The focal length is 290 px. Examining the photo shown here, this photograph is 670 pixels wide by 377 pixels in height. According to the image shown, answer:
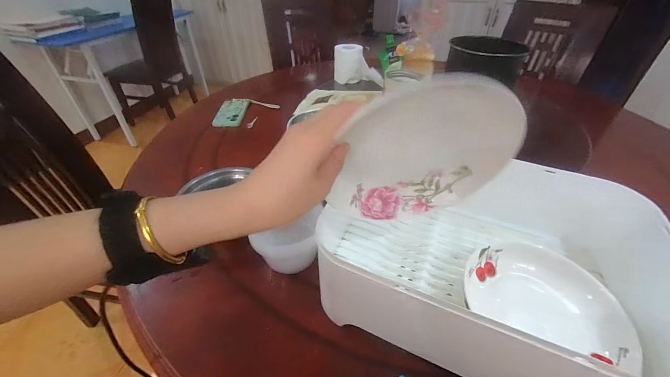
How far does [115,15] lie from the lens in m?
2.099

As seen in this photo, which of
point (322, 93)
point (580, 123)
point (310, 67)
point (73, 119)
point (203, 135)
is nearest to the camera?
point (203, 135)

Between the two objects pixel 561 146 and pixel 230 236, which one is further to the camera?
pixel 561 146

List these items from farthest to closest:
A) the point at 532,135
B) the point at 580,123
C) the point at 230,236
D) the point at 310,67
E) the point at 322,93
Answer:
1. the point at 310,67
2. the point at 532,135
3. the point at 580,123
4. the point at 322,93
5. the point at 230,236

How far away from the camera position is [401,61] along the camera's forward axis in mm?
737

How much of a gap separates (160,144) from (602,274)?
2.945 feet

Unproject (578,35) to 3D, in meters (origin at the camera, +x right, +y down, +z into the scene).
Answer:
(0.942, -0.592, 1.115)

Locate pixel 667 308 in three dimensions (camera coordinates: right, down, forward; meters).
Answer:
(0.357, 0.128, 0.310)

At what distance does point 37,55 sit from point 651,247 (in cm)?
274.8

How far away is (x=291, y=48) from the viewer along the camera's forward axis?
1.397 m

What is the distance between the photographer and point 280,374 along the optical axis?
0.351m

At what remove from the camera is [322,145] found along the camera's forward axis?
0.233 m

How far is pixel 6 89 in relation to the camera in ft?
2.716

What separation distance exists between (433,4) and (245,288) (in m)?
2.411

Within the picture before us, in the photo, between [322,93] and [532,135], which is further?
[532,135]

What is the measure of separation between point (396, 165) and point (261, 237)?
232mm

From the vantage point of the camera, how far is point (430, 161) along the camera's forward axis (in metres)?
0.329

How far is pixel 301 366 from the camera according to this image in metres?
0.356

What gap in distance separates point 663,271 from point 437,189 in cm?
26.2

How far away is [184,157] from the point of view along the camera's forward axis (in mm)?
688

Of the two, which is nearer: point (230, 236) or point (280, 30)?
point (230, 236)

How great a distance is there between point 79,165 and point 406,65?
1.185m

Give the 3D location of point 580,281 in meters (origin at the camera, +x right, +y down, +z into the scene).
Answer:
(0.306, 0.115, 0.358)
